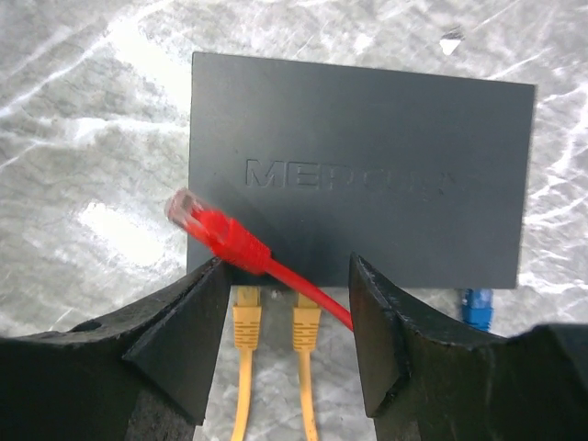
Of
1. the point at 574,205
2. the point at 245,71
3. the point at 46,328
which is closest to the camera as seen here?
the point at 245,71

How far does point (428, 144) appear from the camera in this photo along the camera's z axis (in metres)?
0.17

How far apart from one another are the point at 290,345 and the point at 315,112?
11.9 cm

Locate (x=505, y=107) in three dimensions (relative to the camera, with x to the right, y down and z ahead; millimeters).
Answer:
(96, -52, 168)

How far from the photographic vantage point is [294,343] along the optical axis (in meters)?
0.17

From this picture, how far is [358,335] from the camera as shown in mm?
117

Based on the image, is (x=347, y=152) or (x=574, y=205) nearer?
(x=347, y=152)

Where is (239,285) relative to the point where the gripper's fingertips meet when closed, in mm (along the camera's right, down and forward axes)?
(-22, 11, 12)

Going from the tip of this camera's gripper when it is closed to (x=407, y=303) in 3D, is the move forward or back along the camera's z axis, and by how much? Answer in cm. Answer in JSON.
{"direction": "back", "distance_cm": 5.7}

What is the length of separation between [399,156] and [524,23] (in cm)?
11.2

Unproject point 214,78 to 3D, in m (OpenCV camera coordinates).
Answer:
(-0.036, -0.059, 0.151)

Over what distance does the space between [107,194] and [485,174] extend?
181 mm

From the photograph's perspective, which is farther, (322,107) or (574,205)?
(574,205)

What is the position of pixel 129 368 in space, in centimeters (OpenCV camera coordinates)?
(-3.1, 2.7, 6.4)

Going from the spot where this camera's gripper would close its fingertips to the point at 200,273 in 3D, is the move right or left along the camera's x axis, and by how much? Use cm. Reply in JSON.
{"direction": "left", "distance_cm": 2.7}

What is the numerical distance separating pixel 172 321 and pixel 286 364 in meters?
0.12

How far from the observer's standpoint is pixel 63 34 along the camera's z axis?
0.542 feet

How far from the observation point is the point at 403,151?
0.536 ft

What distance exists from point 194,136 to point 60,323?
115 mm

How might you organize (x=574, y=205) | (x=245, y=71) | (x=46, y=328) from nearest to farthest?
(x=245, y=71) → (x=46, y=328) → (x=574, y=205)

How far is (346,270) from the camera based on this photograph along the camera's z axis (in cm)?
16.5

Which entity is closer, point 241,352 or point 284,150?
point 284,150

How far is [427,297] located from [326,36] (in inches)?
5.80

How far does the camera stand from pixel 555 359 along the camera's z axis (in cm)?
3.2

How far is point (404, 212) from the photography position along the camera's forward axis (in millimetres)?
166

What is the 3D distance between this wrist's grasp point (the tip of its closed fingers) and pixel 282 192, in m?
0.03

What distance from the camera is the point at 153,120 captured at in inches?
6.82
